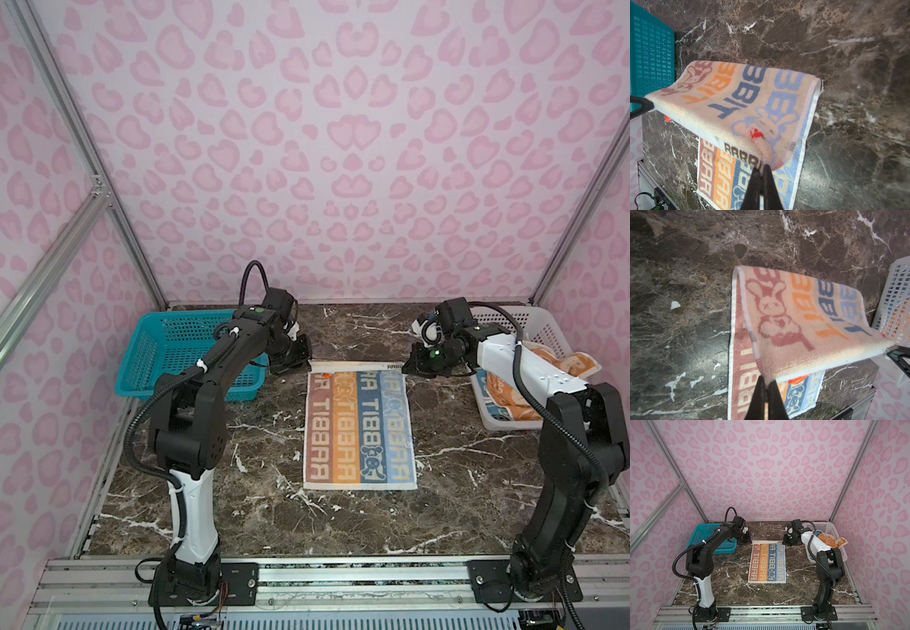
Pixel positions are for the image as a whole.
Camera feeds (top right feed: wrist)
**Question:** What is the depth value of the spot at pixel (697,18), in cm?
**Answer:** Around 27.5 centimeters.

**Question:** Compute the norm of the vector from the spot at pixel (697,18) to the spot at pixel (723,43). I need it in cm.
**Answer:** Around 11.5 centimeters.

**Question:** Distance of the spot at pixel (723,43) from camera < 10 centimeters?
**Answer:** No.

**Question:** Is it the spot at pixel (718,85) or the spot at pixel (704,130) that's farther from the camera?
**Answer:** The spot at pixel (718,85).

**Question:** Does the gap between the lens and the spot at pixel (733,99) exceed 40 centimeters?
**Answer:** No.

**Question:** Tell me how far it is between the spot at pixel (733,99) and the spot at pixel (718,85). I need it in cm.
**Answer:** Around 4.7 centimeters.

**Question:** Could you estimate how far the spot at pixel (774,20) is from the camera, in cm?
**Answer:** Around 19.3 centimeters.

